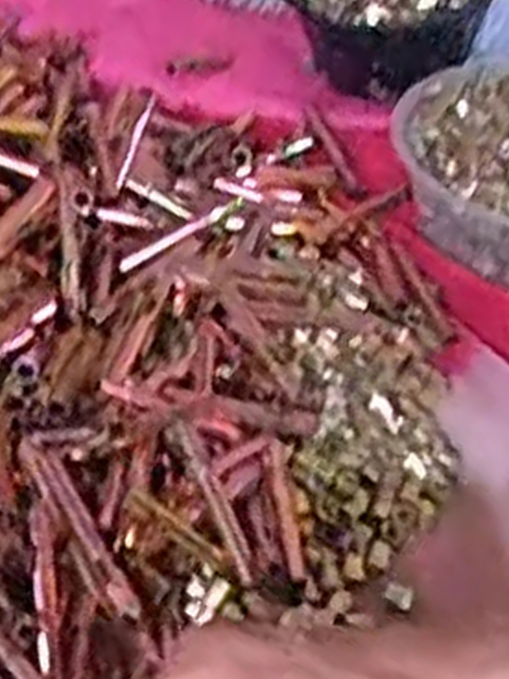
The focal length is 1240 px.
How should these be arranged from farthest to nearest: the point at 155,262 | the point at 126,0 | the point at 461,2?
the point at 126,0
the point at 461,2
the point at 155,262

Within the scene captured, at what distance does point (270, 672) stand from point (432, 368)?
357mm

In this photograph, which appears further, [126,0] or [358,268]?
[126,0]

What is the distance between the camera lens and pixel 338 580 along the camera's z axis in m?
0.597

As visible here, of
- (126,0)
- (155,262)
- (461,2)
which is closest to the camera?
(155,262)

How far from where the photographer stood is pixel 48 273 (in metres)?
0.732

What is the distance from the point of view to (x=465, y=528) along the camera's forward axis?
0.607 metres

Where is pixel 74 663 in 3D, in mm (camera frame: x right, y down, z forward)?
(-81, 145, 556)

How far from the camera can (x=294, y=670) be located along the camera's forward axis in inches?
14.64

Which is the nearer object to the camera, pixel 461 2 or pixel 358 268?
pixel 358 268

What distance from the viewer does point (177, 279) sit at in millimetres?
701

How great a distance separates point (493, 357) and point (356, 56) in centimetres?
29.8

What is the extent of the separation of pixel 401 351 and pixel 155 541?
0.683 ft

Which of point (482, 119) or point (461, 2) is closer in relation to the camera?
point (482, 119)

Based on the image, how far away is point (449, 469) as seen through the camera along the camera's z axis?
0.649 m

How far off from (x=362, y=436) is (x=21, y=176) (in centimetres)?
25.4

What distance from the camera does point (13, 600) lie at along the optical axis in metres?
0.540

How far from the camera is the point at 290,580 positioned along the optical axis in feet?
1.903

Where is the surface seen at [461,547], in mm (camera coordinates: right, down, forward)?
(101, 101, 602)

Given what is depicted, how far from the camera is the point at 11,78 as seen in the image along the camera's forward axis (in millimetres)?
750

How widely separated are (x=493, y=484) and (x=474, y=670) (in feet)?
0.857

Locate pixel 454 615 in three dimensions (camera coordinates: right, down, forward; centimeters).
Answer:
(9.5, 13.1, 58.8)

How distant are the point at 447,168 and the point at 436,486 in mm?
192
